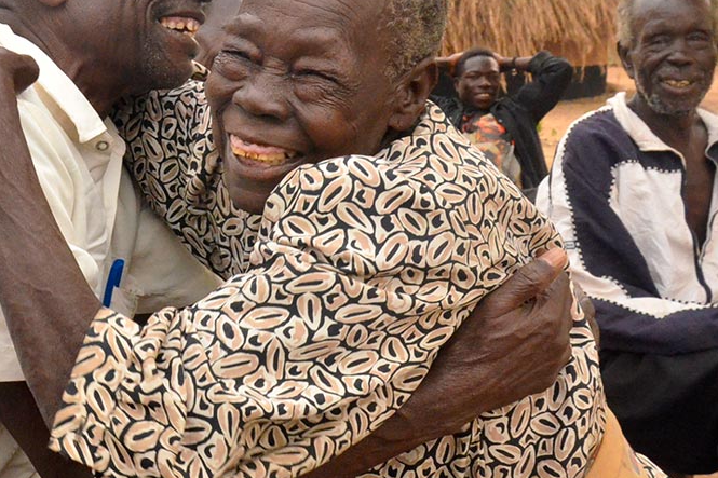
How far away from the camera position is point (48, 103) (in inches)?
72.4

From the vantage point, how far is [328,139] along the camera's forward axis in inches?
69.1

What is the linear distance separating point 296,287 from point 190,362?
0.17m

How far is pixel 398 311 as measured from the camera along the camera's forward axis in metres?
1.51

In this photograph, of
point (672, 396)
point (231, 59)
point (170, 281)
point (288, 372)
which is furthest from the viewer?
point (672, 396)

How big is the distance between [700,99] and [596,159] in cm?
49

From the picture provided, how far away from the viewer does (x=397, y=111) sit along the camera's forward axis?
71.1 inches

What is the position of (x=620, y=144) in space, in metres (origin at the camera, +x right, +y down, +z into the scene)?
(0.81, -0.30, 3.49)

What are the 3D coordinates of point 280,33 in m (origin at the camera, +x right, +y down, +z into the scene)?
(-0.12, -0.33, 1.71)

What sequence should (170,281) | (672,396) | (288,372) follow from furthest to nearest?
(672,396), (170,281), (288,372)

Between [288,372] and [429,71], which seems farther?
[429,71]

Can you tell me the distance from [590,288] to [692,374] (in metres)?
0.38

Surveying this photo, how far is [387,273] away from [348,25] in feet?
1.42

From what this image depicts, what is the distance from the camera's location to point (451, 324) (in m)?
1.65

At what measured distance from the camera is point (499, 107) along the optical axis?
650 centimetres

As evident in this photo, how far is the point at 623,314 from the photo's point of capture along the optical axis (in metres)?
3.27

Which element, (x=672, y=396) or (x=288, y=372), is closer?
(x=288, y=372)

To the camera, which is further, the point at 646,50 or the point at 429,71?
the point at 646,50

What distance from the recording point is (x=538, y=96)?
676 cm

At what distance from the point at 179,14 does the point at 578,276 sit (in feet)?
5.76

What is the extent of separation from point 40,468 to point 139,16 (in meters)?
0.86

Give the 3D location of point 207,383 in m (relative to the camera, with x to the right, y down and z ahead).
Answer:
(-0.20, 0.19, 1.41)

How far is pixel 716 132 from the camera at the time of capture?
368cm
